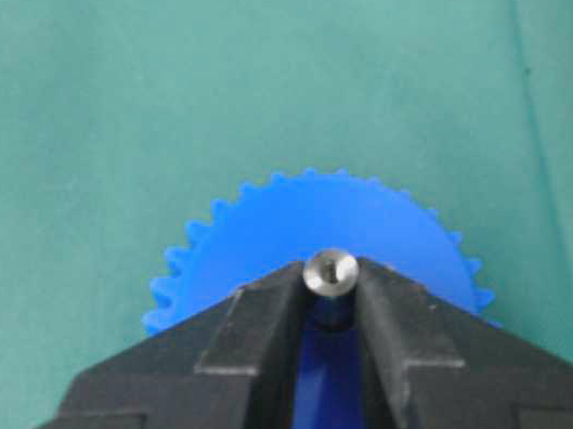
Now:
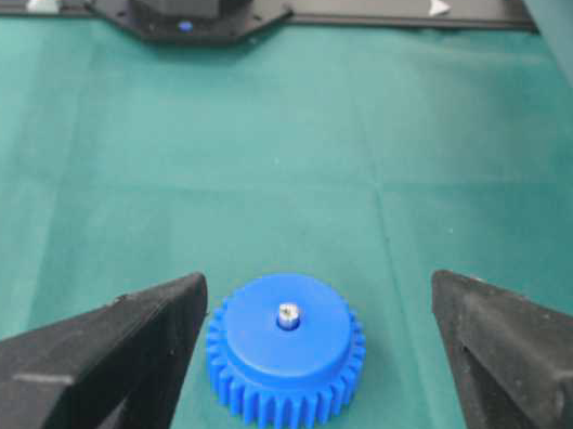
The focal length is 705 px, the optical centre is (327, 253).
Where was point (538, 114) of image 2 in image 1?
out of view
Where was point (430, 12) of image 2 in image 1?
out of view
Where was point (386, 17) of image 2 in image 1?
out of view
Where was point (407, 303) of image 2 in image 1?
[525, 232]
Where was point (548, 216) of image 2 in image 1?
out of view
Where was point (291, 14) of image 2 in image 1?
out of view
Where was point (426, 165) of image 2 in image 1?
out of view
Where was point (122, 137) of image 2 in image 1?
out of view
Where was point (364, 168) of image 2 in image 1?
out of view
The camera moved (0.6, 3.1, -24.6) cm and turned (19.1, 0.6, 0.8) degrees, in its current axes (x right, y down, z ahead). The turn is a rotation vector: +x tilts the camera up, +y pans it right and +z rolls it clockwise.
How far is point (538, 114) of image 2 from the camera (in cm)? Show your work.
Same point in image 1: out of view, so can't triangulate
Estimated depth ~ 59.5 cm
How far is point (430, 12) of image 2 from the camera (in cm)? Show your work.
Same point in image 1: out of view, so can't triangulate
Estimated depth ~ 69.0 cm
